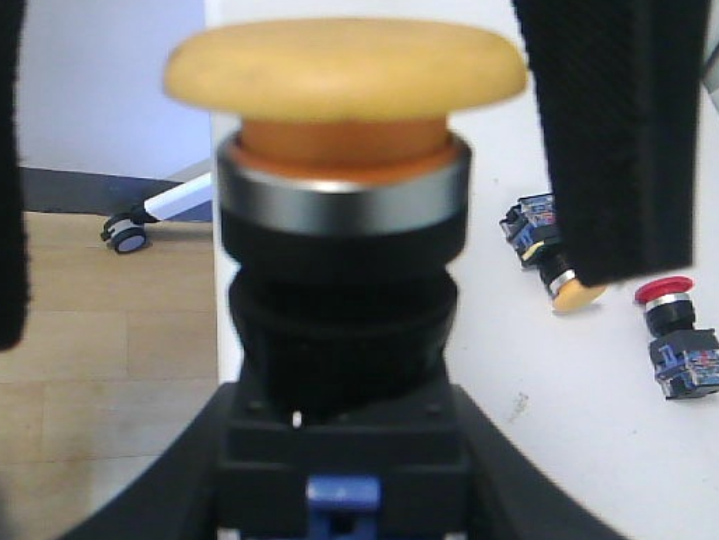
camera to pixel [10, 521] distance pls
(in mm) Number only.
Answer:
892
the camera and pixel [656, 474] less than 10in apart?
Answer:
no
